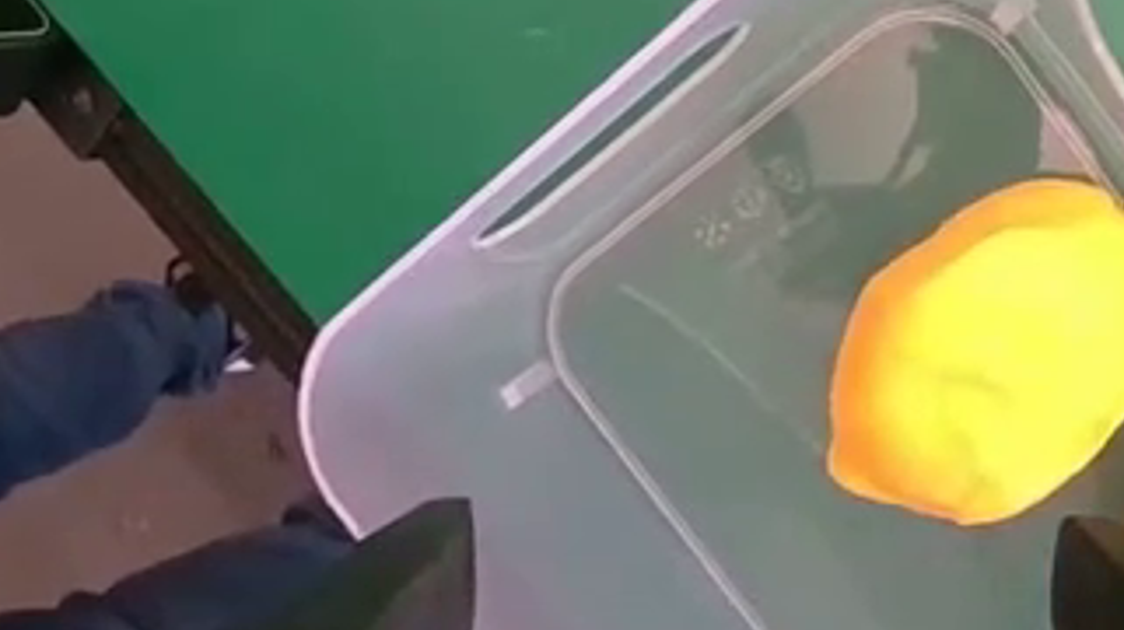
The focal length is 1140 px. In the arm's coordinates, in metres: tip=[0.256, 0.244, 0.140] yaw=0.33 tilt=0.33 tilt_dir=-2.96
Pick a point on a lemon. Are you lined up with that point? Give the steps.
Lemon: pixel (1020, 313)
Where the gripper would land: (903, 324)
Gap right in the picture: about 0.018 m
Gap up in the picture: about 0.002 m
Picture right, in the arm's axes = (cos(yaw), sin(yaw)) = (cos(0.33), sin(0.33)) = (0.946, 0.324)
Picture up, in the arm's axes = (-sin(yaw), cos(yaw)) = (-0.324, 0.946)
Move = gap right * picture right + gap up * picture up = 0.018 * (0.946, 0.324) + 0.002 * (-0.324, 0.946) = (0.016, 0.008) m
Target = tip + move = (0.256, 0.244) + (0.016, 0.008) = (0.272, 0.252) m
Distance to move = sqrt(0.016^2 + 0.008^2) = 0.018 m
Lined up (within 0.02 m)? 0.018 < 0.02, so yes
